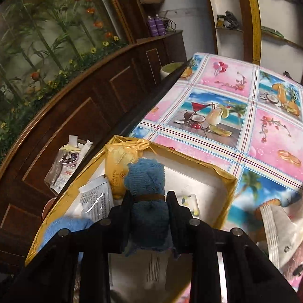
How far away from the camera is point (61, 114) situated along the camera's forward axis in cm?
68.8

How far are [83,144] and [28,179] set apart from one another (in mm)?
431

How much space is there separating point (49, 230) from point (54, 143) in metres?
0.744

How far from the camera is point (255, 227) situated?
12.0cm

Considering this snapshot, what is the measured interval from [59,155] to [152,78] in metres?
1.013

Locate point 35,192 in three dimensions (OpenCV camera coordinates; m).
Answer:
(-0.723, 0.247, 0.654)

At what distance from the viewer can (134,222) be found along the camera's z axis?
3.64 inches

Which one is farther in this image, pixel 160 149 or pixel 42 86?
pixel 42 86

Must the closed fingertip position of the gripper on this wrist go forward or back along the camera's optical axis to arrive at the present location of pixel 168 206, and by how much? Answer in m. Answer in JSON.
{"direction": "back", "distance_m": 0.027}

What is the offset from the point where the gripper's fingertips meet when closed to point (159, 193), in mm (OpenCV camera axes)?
(7, -9, -18)

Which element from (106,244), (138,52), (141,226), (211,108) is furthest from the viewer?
(138,52)

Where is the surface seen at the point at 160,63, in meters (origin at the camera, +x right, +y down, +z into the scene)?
(0.082, -0.785, 1.115)

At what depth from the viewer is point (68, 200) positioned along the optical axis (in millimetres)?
179

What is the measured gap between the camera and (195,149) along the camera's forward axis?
205 millimetres

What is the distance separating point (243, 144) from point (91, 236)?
0.723 ft

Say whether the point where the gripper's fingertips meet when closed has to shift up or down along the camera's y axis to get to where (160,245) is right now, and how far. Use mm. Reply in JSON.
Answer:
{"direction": "down", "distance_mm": 25}

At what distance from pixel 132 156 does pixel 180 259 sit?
125 millimetres

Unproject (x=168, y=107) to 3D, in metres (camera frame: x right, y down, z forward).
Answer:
(0.035, -0.087, 0.276)

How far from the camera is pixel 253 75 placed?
0.836 ft

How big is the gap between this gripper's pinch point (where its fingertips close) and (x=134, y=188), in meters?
0.025

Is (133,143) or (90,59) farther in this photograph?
(90,59)

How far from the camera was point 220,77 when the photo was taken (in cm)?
28.4

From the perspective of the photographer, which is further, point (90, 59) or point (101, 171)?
point (90, 59)

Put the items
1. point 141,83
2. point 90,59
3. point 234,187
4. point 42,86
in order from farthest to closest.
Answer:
1. point 141,83
2. point 90,59
3. point 42,86
4. point 234,187

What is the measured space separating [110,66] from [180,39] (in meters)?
0.828

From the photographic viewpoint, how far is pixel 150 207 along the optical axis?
0.325 ft

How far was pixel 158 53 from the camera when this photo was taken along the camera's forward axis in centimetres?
103.4
